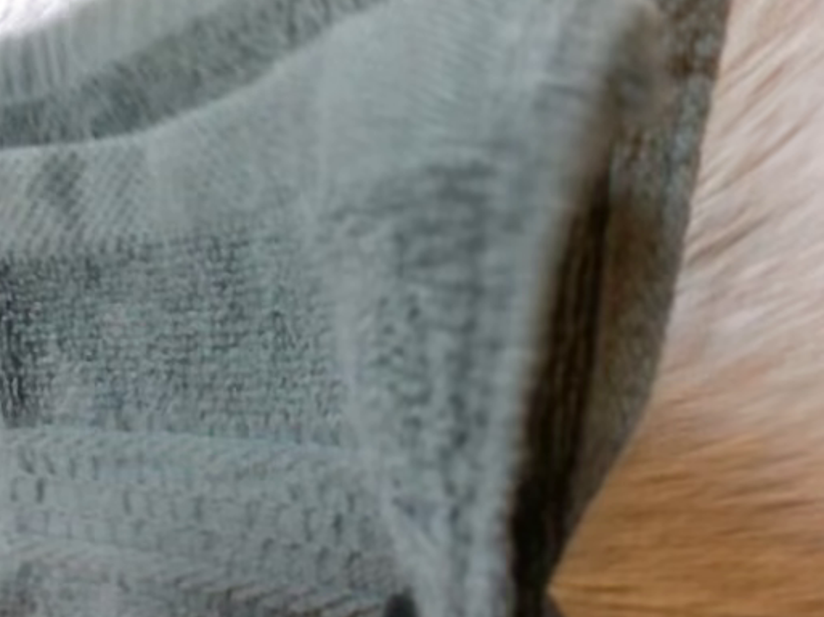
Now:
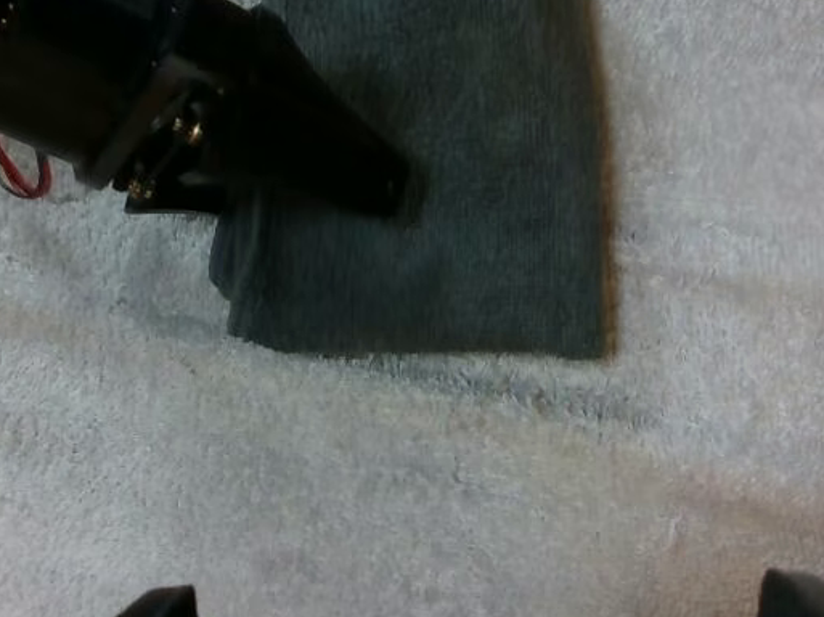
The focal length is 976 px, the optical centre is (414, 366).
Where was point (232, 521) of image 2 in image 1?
out of view
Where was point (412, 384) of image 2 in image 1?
out of view
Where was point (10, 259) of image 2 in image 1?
out of view
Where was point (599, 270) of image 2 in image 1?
out of view
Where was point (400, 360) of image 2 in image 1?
out of view
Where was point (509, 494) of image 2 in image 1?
out of view
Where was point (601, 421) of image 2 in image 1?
out of view
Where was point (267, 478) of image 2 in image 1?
out of view
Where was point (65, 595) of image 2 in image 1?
out of view
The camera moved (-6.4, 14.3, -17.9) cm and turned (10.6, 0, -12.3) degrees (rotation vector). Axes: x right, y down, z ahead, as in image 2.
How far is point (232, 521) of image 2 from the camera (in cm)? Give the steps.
In image 1: out of view, so can't triangulate
Estimated depth: about 33.8 cm
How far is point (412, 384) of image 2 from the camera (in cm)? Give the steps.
In image 1: out of view, so can't triangulate
Estimated depth: about 32.4 cm
